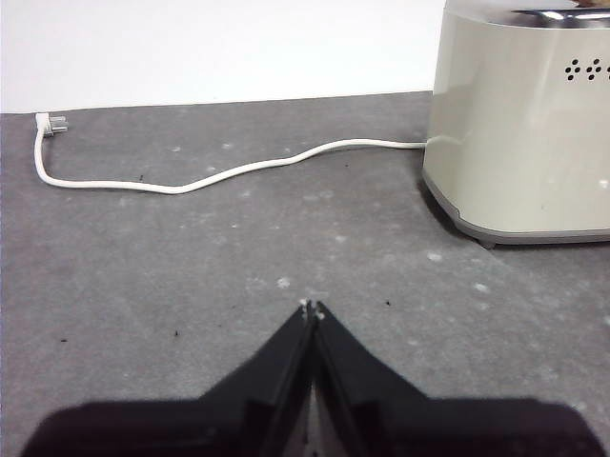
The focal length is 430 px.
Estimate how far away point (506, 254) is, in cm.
34.8
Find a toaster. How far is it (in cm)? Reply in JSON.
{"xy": [518, 157], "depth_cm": 30.5}
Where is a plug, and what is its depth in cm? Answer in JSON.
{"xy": [51, 124], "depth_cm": 61.9}
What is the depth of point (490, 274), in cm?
32.8
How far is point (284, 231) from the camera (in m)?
0.386
